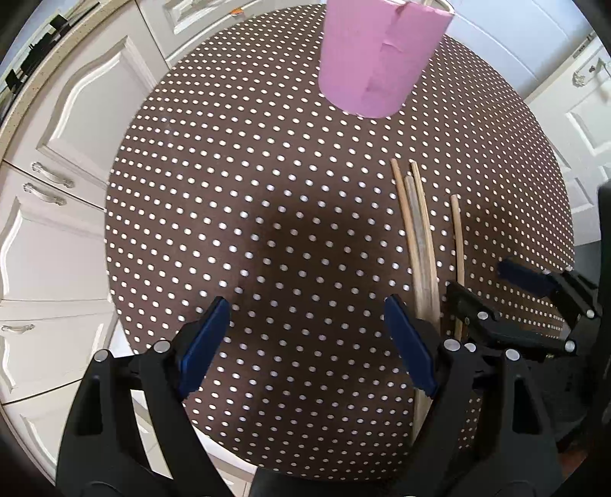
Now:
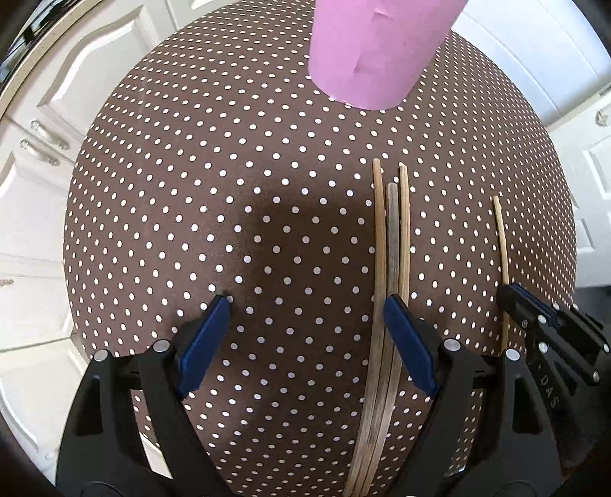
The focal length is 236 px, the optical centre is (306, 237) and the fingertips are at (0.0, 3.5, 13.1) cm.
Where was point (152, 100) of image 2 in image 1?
[171, 127]
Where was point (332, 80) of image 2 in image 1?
[345, 97]
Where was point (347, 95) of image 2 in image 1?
[359, 108]
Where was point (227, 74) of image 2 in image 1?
[241, 97]
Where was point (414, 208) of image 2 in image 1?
[427, 194]
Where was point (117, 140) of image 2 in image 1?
[142, 167]
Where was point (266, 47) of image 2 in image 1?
[276, 70]
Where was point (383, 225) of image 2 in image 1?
[408, 211]
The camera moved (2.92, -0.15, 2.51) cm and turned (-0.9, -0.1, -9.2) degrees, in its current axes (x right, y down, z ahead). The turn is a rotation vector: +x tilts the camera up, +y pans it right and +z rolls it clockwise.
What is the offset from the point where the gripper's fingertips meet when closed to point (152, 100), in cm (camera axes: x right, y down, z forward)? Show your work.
Same point in image 1: (171, 127)
Lens distortion: too large to triangulate
Depth by eye: about 12.8 cm
Right of the camera: about -11.8 cm
Down from the camera: about -10.4 cm
Offset = (right, down, depth) - fingertips = (-11.8, -10.4, 12.8) - (0.0, 3.5, 13.1) = (-11.8, -13.9, -0.3) cm
If I closed now, would that point be between the fingertips? no
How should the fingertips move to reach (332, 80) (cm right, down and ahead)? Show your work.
Same point in image 1: (345, 97)
Lens distortion: too large to triangulate
Depth by eye: about 12.1 cm
Right of the camera: about 1.5 cm
Down from the camera: about -9.6 cm
Offset = (right, down, depth) - fingertips = (1.5, -9.6, 12.1) - (0.0, 3.5, 13.1) = (1.5, -13.1, -1.0) cm
If I closed now, would that point be between the fingertips? no
